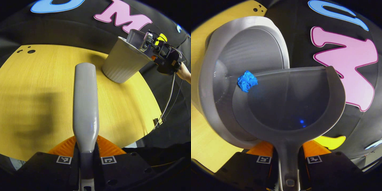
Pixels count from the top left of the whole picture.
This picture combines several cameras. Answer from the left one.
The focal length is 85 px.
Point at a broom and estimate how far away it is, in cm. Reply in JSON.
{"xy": [85, 100], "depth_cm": 11.1}
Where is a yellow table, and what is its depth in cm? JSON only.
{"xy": [36, 92], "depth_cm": 28.2}
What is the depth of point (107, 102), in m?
0.375
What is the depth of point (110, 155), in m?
0.074
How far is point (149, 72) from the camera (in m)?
0.865
